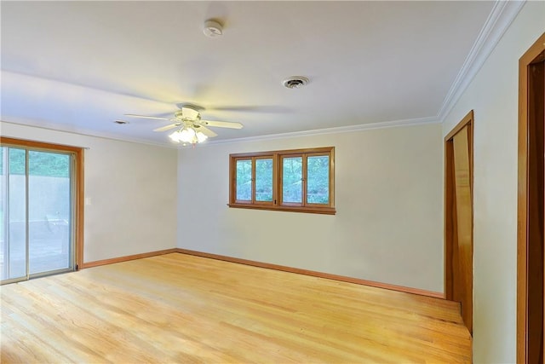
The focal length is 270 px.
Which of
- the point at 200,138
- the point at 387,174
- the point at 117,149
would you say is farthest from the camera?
the point at 117,149

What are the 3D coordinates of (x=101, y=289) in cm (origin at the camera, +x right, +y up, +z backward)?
(-230, -144, -370)

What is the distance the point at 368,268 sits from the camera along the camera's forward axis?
13.2 feet

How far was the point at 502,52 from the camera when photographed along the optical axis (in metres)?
1.56

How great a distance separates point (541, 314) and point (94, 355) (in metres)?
2.94

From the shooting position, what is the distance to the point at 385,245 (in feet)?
12.8

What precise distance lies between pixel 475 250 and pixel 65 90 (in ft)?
12.9

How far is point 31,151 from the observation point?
4.20 m

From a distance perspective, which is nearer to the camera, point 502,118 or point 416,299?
point 502,118

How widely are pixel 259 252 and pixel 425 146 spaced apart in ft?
10.4

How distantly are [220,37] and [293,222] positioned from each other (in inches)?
134

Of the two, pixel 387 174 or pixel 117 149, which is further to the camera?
pixel 117 149

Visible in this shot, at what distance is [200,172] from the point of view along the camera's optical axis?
579cm

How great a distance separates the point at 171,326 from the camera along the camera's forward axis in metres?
2.72

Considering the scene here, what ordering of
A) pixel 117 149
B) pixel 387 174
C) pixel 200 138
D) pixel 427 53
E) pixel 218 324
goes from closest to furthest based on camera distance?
pixel 427 53, pixel 218 324, pixel 200 138, pixel 387 174, pixel 117 149

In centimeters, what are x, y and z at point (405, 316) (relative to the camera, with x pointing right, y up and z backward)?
(145, -147, -300)

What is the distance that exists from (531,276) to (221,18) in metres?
1.99

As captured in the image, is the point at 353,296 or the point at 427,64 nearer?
the point at 427,64

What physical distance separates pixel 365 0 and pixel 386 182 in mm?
2942

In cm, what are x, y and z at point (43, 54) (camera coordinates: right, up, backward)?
(-165, 92, -198)

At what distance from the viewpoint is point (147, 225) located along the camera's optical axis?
5.61 m

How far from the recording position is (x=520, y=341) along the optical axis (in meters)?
1.27

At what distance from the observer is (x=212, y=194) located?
5613 millimetres
